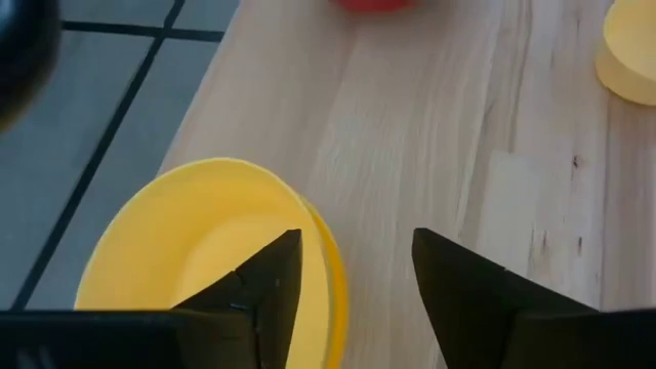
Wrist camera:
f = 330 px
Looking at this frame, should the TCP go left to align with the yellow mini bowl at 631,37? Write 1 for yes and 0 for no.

0

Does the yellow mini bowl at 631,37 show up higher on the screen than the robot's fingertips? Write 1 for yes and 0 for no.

1

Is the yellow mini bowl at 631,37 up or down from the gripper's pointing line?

up

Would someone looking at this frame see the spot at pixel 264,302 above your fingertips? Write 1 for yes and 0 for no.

0

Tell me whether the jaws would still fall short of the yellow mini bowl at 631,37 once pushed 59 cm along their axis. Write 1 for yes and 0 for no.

0

